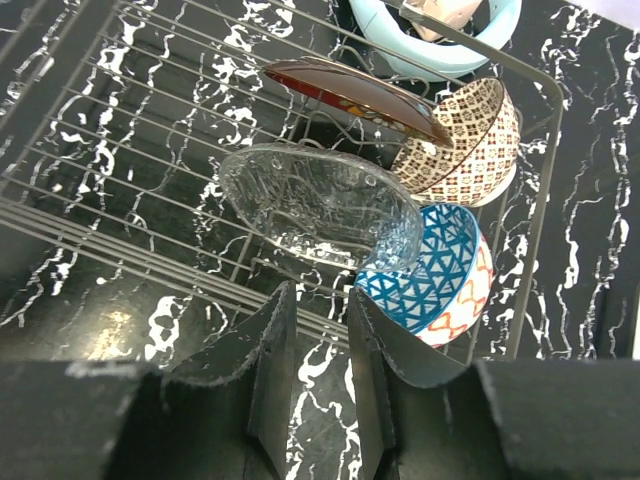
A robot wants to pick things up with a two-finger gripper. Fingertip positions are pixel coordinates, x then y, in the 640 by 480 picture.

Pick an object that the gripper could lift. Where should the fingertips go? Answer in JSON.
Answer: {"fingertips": [[372, 160], [427, 100]]}

